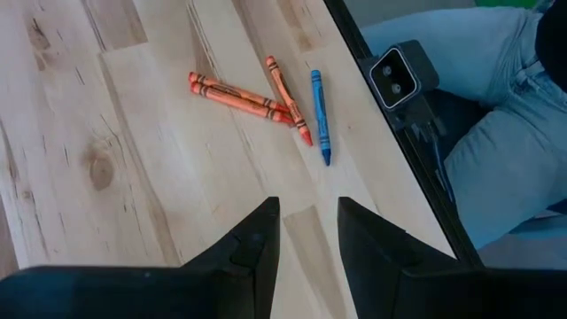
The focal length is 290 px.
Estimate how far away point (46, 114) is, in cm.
22.4
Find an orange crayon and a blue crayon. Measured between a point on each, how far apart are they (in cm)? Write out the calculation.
Orange crayon: at (209, 92), depth ≈ 24.8 cm
Blue crayon: at (315, 74), depth ≈ 27.1 cm
Gap in the image plane ≈ 9.7 cm
Depth gap = 27.1 − 24.8 = 2.3 cm
Total distance = √(gap in the image plane² + depth gap²) = √(9.7² + 2.3²) = 10.0 cm
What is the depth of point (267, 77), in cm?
26.9
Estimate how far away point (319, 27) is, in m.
0.29
